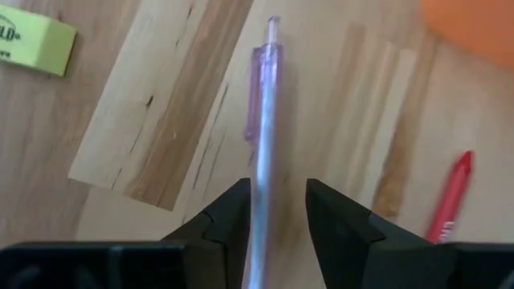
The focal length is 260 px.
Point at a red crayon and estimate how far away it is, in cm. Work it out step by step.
Pixel: (442, 227)
Endpoints: (444, 193), (462, 200)
Apparent span = √((462 - 444)² + (200 - 193)²) = 19 px
Real span ≈ 1.0 cm
Depth = focal length · real span / apparent span = 260 · 1.0 / 19 = 13.7 cm
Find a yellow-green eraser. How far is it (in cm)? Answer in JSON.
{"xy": [36, 37], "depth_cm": 10.1}
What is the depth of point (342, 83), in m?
0.123
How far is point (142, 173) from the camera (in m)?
0.109
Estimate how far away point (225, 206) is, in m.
0.076
